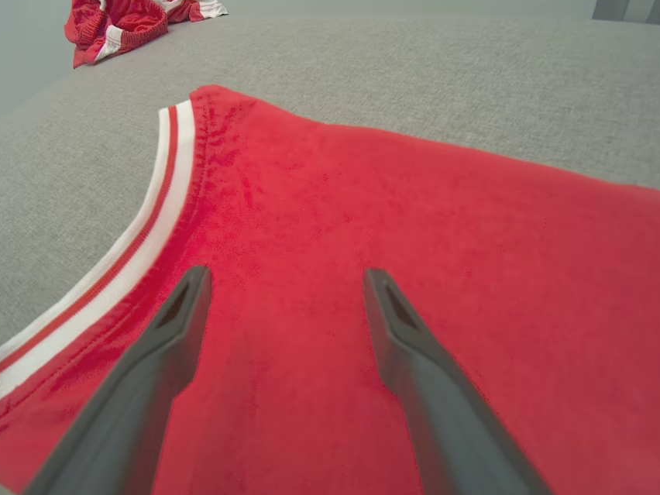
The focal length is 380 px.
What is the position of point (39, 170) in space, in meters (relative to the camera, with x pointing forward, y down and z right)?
(0.270, -0.061, -0.229)

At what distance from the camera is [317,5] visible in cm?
68.3

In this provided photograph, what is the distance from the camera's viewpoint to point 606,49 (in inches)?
9.61

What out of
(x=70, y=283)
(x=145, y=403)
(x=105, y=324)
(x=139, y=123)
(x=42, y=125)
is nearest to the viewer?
(x=145, y=403)

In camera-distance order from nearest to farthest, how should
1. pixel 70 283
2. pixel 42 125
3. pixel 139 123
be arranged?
1. pixel 70 283
2. pixel 139 123
3. pixel 42 125

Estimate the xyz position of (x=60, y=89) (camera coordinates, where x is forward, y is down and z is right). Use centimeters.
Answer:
(39.0, -18.1, -30.5)

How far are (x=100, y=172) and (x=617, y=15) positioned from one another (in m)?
0.626

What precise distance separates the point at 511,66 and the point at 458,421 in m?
0.236

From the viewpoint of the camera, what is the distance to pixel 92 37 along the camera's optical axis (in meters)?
0.426

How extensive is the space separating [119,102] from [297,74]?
164 mm

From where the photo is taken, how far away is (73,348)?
0.132 metres

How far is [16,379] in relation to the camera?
0.125 m

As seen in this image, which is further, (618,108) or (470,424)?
(618,108)

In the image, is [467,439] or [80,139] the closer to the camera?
[467,439]

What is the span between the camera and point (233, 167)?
6.56 inches

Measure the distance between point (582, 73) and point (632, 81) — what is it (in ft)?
0.076

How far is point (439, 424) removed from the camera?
70 millimetres

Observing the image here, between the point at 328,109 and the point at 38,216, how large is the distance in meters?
0.208

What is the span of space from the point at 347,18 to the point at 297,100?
0.512 feet

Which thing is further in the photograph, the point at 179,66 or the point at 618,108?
the point at 179,66

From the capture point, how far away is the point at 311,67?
0.285m

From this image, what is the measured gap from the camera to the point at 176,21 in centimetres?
46.8

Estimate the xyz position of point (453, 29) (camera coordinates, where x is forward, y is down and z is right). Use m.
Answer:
(0.295, -0.161, 0.091)
